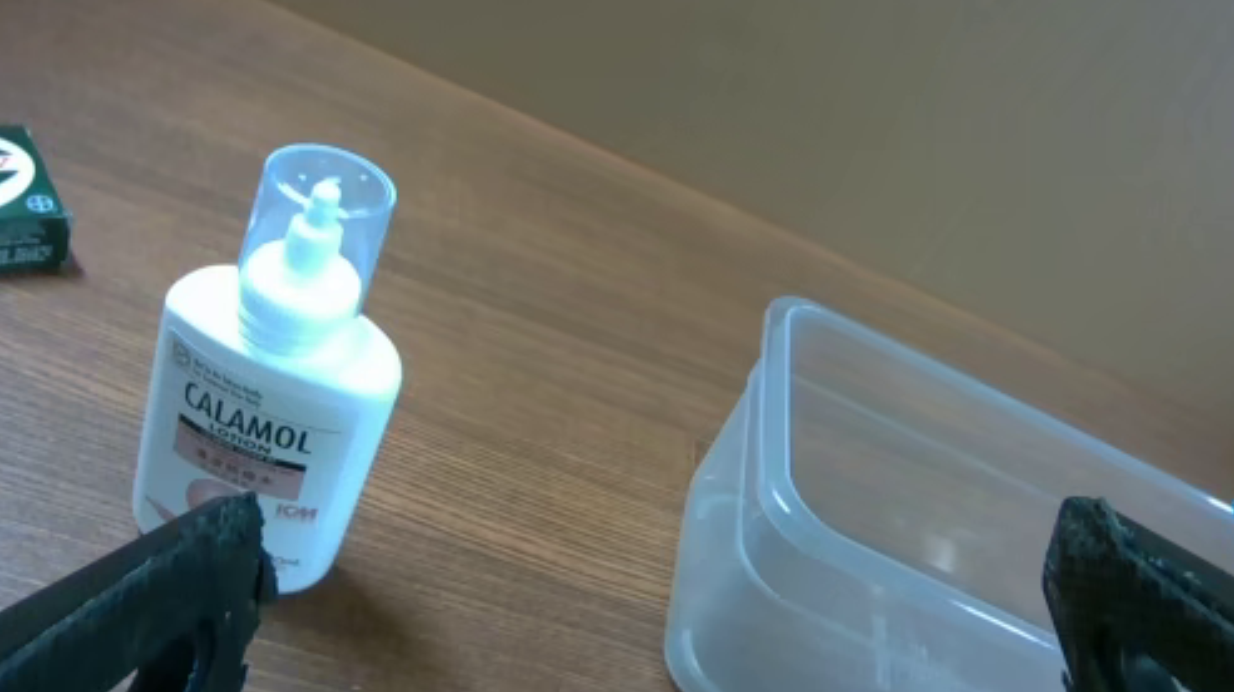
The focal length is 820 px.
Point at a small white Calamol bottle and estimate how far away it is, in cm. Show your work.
Pixel: (277, 369)
Edge pixels: (164, 321), (394, 398)
Size in the image = √((394 − 164)² + (398 − 321)²) = 243 px
Actual size ≈ 5.8 cm
Distance = focal length × actual size ÷ size in the image = 820 × 5.8 ÷ 243 = 19.6 cm
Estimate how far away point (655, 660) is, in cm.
28.3
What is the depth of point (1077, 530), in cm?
8.9
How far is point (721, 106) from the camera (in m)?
0.600
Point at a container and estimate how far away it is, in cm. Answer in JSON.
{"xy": [886, 477], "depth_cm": 36.6}
